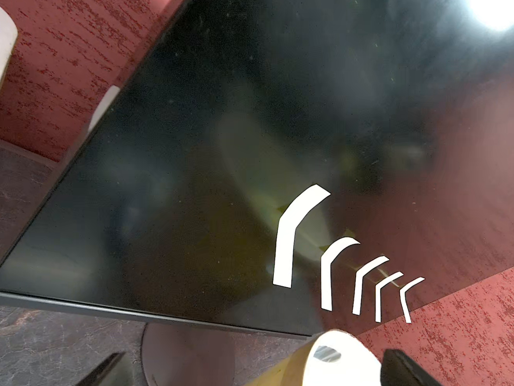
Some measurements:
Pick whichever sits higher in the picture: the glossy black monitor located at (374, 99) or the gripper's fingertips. the glossy black monitor located at (374, 99)
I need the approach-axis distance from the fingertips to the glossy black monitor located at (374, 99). 8.0 cm
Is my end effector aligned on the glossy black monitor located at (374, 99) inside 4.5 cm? no
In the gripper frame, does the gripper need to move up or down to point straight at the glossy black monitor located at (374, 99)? up
